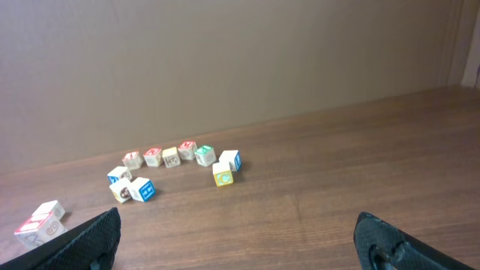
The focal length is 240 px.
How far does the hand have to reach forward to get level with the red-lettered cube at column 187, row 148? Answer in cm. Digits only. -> 39.3
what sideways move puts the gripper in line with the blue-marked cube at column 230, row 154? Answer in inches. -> left 0.6
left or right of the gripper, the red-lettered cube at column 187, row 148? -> left
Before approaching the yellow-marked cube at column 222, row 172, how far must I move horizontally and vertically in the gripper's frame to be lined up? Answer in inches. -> left 1.1 and down 6.4
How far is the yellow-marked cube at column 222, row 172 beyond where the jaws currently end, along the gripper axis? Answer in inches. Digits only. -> 11.1
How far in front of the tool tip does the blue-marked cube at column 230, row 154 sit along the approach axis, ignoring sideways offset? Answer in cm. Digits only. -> 33.0
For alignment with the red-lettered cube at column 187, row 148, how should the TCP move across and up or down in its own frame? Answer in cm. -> left 11.0 and down 17.5
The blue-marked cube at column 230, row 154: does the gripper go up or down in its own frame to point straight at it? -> down
